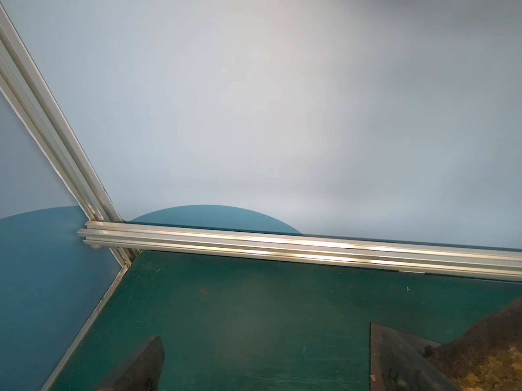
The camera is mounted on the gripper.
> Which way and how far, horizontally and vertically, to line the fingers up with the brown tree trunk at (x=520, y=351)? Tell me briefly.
Go 167 mm to the right and 54 mm down.
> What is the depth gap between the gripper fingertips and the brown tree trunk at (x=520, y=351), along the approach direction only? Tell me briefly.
Around 28 mm forward.
